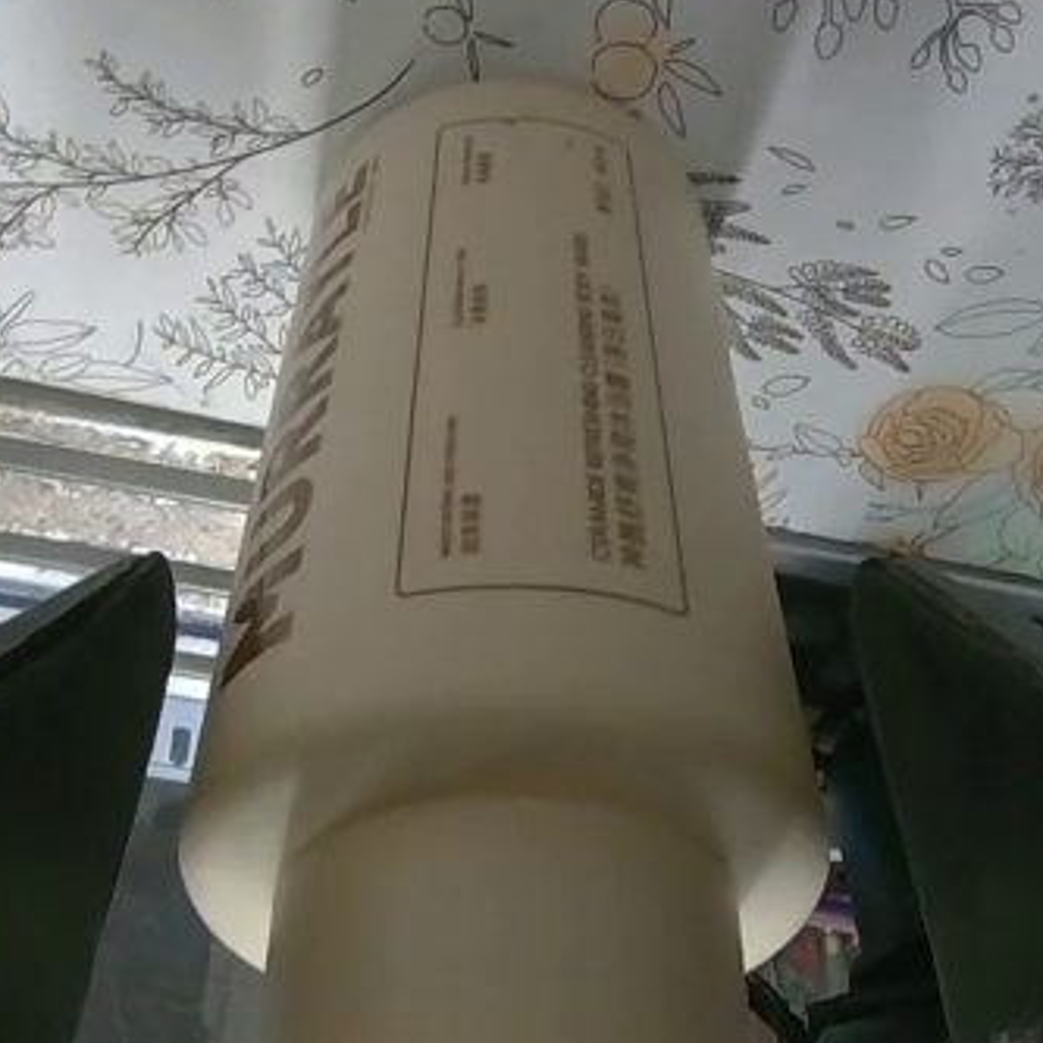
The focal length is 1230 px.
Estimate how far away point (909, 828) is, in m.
0.13
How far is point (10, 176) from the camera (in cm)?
20.9
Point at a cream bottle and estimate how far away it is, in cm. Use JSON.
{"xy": [505, 825], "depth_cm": 10.7}
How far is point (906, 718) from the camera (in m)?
0.13
